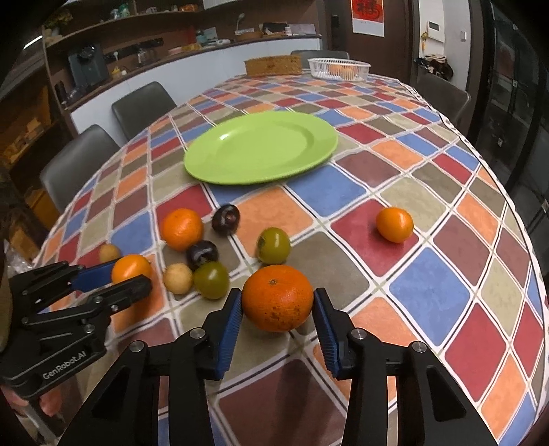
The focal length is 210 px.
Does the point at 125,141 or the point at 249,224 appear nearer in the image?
the point at 249,224

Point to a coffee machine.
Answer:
(87, 65)

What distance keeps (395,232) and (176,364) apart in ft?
0.57

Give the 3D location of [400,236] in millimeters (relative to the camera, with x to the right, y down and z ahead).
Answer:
(102, 0, 156)

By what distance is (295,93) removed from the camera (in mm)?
493

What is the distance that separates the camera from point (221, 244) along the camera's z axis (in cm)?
19.0

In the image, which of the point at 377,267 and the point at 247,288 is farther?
the point at 377,267

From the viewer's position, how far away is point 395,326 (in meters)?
0.13

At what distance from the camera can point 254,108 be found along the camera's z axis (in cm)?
42.6

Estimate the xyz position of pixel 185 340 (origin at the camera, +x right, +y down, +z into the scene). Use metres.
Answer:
(-0.035, 0.040, 0.068)

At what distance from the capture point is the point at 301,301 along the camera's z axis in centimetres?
10.6

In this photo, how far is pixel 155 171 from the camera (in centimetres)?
30.1

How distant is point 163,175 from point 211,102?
16.26 inches

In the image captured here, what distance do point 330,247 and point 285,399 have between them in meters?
0.12

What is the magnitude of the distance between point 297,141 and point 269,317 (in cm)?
25.6

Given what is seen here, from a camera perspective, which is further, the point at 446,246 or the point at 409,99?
the point at 409,99

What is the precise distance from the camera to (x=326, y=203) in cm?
20.8

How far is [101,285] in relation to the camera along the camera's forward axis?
127 mm
